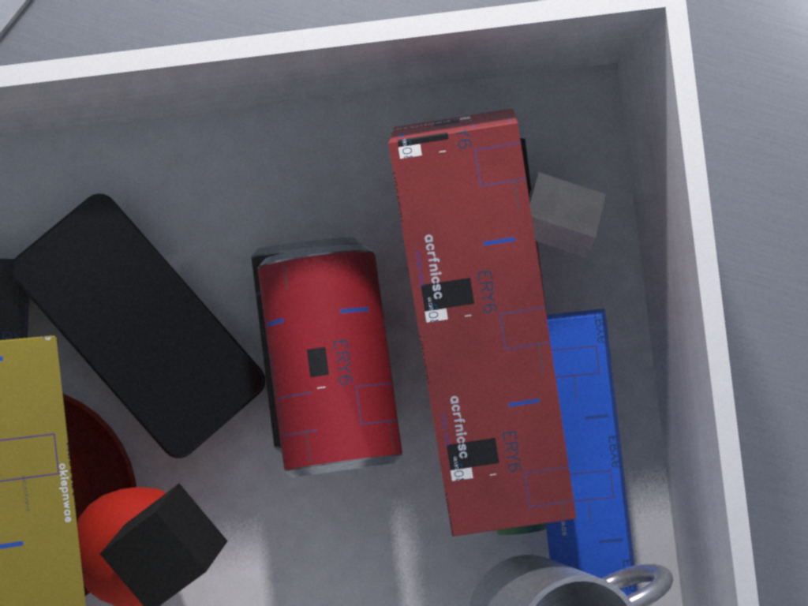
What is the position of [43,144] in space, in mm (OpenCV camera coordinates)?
(-220, -97, 1164)

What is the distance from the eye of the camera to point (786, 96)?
1.17 meters

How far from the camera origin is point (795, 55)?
1168mm

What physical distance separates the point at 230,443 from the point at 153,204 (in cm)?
15.3

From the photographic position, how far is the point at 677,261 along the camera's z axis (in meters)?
1.01

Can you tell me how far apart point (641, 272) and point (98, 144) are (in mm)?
341

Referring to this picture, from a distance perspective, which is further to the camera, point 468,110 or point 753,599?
point 468,110

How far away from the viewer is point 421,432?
116.4cm

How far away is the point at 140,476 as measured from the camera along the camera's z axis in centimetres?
116.4

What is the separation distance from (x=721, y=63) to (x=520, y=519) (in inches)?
13.19

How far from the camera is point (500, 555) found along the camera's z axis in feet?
3.82

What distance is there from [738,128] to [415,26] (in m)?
0.30

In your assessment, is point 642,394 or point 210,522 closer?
point 210,522

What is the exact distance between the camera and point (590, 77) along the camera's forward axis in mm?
1164

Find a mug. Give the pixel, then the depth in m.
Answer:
(548, 574), 1.003 m

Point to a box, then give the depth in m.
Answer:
(482, 321), 0.985 m

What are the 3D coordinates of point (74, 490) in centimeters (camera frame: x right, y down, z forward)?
(-20.1, 11.4, 116.0)

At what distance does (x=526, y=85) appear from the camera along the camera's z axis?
3.820ft

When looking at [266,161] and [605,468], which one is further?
[266,161]
